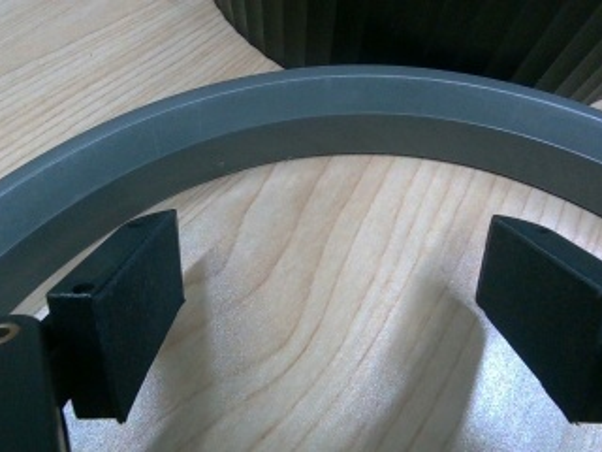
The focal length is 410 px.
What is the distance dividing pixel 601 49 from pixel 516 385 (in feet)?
0.30

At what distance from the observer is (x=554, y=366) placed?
0.235ft

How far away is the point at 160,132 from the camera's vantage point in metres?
0.10

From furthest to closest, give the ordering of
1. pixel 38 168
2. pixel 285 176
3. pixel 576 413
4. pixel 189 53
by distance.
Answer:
1. pixel 189 53
2. pixel 285 176
3. pixel 38 168
4. pixel 576 413

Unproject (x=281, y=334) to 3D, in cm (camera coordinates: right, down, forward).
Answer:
(-0.5, 2.6, 9.9)

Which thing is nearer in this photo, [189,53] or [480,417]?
[480,417]

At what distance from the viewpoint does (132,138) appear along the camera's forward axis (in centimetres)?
9.6

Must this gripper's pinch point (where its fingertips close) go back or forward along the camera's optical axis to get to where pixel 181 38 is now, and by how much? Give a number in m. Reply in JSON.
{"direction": "forward", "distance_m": 0.033}

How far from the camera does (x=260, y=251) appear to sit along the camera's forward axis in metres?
0.11

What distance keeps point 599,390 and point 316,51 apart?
0.11m

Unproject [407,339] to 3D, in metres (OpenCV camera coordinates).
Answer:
(0.026, 0.028, 0.100)

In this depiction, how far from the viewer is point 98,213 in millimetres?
99

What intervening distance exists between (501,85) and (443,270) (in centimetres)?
5.1

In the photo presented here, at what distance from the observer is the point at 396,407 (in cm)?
9.3

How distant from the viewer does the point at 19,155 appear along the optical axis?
11.9 centimetres

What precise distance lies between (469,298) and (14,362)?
0.319 feet

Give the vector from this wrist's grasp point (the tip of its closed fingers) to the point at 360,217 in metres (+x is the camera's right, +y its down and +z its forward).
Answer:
(0.009, -0.010, 0.002)

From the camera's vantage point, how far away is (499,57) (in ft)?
0.36

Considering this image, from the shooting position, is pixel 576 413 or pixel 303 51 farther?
pixel 303 51

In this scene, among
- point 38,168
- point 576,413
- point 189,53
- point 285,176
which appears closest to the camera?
point 576,413

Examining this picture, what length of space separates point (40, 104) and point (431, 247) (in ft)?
0.42

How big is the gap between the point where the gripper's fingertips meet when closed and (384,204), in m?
0.02

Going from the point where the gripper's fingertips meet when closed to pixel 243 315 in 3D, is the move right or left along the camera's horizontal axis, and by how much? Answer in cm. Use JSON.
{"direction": "left", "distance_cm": 2.2}

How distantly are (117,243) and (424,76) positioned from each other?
0.280ft

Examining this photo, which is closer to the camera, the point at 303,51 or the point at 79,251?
the point at 79,251

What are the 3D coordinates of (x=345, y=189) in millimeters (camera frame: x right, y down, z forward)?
(13, -11, 120)

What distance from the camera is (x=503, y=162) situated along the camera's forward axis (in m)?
0.12
